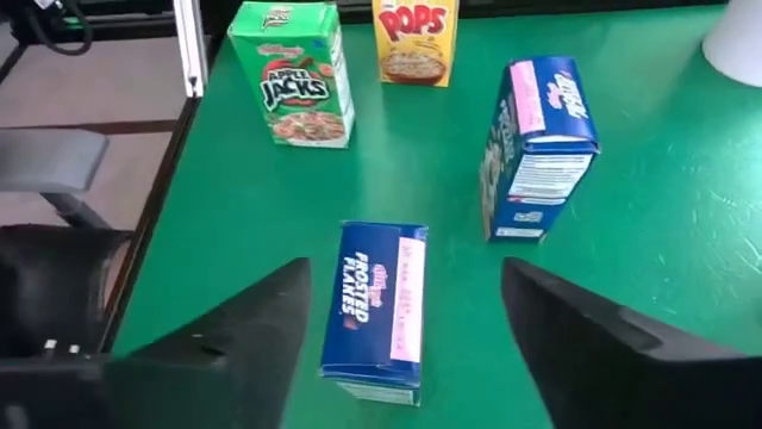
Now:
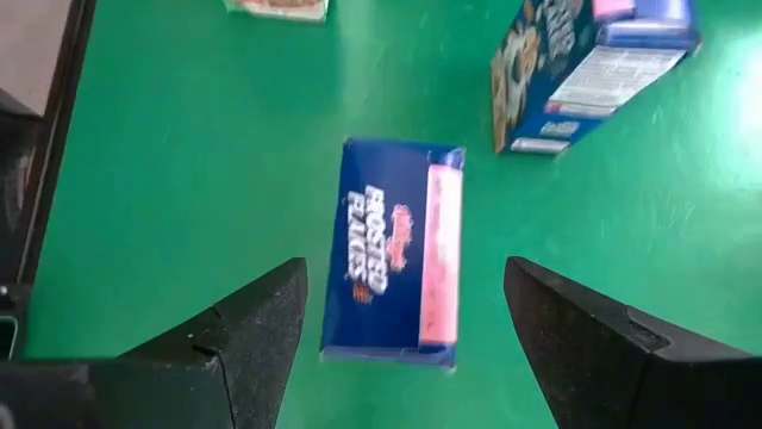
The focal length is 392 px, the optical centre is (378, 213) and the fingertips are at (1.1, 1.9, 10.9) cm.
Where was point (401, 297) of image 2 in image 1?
[377, 326]
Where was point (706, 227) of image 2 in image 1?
[689, 302]
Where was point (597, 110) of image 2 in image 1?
[550, 201]
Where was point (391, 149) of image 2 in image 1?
[374, 227]
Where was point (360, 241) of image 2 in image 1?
[350, 289]
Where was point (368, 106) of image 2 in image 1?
[380, 210]
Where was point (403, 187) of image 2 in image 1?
[381, 252]
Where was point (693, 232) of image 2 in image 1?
[677, 308]
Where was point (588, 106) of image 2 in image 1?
[542, 199]
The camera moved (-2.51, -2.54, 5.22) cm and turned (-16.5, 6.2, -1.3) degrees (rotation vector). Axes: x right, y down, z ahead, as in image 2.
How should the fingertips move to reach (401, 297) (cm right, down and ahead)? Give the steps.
Same point in image 1: (377, 326)
Lens distortion: small
With the camera's turn undone = (377, 326) rotated by (16.5, -6.2, 1.3) degrees = (334, 210)
Shift in y = 210 - 297 = -87 px
Pixels from centre = 210 - 213 = -3 px
Depth = (focal length × move down - pixels from centre × move ahead) / shift = (392 × (-2.54) - (-3) × 5.22) / (-87) = (-995.68 - (-15.66)) / (-87) = -980.02 / (-87) = 11.3 cm
Right of the camera = (x - centre x) × depth / focal length = (401 - 378) × 11.3 / 392 = 0.7 cm
Down from the camera = (y - centre y) × depth / focal length = (297 - 213) × 11.3 / 392 = 2.4 cm
From the fingertips = (right, down, depth) - fingertips = (0.7, 2.4, 11.3) - (1.1, 1.9, 10.9) = (-0.4, 0.5, 0.4) cm
Between the fingers? yes
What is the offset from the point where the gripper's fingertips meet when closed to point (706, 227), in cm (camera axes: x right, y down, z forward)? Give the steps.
Same point in image 1: (689, 302)
Lens distortion: small
With the camera's turn undone = (689, 302) rotated by (16.5, -6.2, 1.3) degrees = (618, 191)
Shift in x = 618 - 706 = -88 px
Pixels from centre = 618 - 378 = 240 px
Depth = (focal length × move right - pixels from centre × move ahead) / shift = (392 × (-2.51) - 240 × 5.22) / (-88) = (-983.92 - 1252.8) / (-88) = -2236.72 / (-88) = 25.4 cm
Right of the camera ≈ 21.6 cm
Down from the camera ≈ 0.9 cm
From the fingertips = (right, down, depth) - fingertips = (21.6, 0.9, 25.4) - (1.1, 1.9, 10.9) = (20.5, -1.0, 14.5) cm
Between the fingers? no
